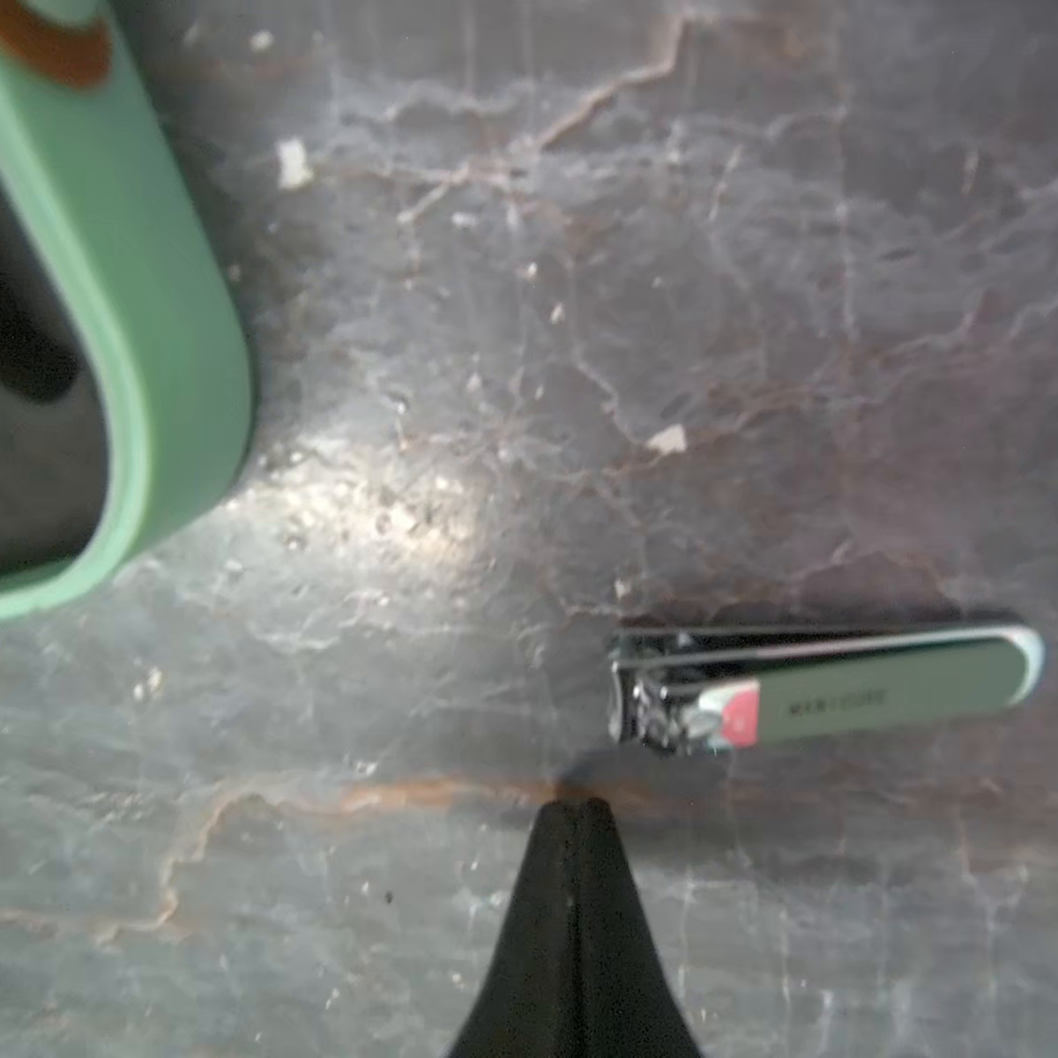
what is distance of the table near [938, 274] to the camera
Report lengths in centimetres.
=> 6.8
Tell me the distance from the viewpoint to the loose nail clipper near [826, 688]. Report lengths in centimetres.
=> 7.7
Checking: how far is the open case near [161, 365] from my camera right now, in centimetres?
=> 6.6
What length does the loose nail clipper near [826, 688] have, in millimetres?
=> 59
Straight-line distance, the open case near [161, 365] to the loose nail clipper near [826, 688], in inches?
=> 3.4
